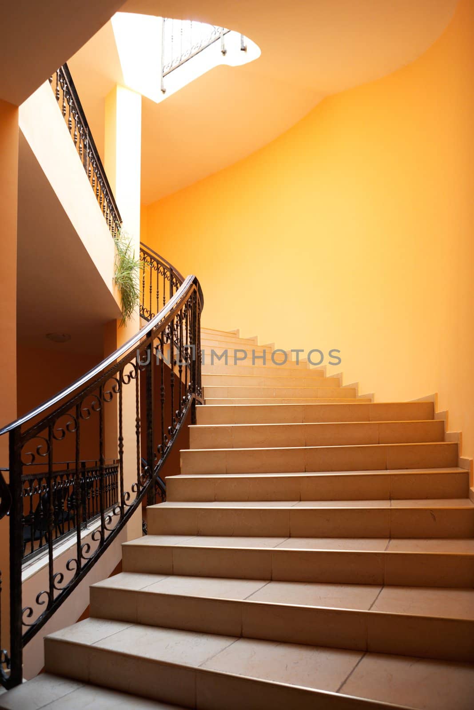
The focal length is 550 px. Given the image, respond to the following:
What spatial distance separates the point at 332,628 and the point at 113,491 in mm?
5501

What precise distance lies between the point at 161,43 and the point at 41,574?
7.59 metres

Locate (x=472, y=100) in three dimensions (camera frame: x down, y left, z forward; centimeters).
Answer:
(-185, -171, 401)

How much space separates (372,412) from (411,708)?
2.81 meters

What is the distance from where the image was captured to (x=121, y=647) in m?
2.38

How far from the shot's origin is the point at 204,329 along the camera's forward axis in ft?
25.9

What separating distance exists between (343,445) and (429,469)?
621 millimetres

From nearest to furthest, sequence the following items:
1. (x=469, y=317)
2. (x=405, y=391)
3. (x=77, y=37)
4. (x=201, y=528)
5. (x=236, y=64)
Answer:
(x=77, y=37)
(x=201, y=528)
(x=469, y=317)
(x=405, y=391)
(x=236, y=64)

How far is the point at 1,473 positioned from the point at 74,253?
10.7ft

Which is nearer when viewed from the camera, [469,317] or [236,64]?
[469,317]

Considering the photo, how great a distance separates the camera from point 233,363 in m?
7.52

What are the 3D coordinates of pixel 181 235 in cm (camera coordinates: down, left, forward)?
(-219, 102, 1013)

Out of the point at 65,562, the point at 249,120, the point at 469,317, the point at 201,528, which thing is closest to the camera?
the point at 201,528

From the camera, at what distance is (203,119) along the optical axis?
27.8ft

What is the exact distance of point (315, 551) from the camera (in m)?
2.74

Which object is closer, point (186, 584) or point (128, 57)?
point (186, 584)

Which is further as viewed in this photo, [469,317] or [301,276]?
[301,276]

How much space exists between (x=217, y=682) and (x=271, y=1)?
474cm

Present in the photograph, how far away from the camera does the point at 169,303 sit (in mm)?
3895

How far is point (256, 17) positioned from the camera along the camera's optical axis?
15.1ft

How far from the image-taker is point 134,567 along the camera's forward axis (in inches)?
122

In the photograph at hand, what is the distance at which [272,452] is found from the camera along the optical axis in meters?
3.77

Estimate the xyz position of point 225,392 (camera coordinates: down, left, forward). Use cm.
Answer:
(36, 10, 516)
